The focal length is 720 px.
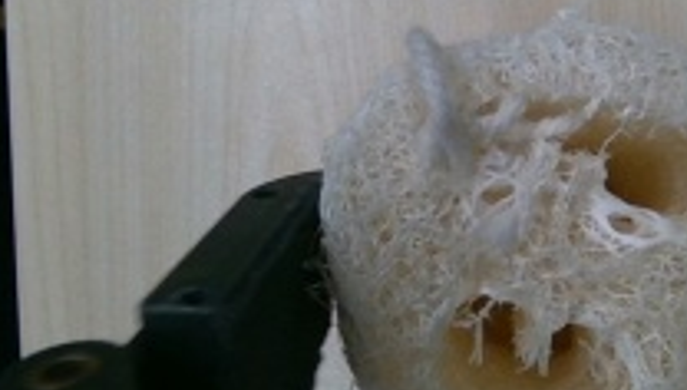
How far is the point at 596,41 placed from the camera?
0.069 meters

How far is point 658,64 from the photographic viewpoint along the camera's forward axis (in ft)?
0.221

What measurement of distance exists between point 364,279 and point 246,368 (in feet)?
0.047

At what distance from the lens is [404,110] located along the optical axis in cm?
7.2

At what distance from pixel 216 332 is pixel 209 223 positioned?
0.374ft

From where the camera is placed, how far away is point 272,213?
87 millimetres

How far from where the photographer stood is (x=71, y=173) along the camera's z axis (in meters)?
0.191

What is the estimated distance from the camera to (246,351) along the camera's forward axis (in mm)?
72

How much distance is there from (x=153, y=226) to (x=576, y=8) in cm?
11.4

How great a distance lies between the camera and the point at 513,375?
7.6 cm

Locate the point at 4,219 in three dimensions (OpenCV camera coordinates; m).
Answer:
(-0.128, 0.009, 0.308)

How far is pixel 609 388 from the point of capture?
0.073 metres

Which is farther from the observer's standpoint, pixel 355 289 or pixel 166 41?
pixel 166 41

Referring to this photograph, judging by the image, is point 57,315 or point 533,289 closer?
point 533,289

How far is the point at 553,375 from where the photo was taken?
76 mm

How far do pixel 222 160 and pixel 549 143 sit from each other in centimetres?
12.1

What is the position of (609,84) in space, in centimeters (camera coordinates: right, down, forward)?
(2.6, -1.1, 6.7)

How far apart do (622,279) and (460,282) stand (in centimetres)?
1.7

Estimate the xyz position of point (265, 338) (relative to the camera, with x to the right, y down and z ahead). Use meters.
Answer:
(-0.007, 0.015, 0.076)

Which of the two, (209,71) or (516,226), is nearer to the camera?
(516,226)
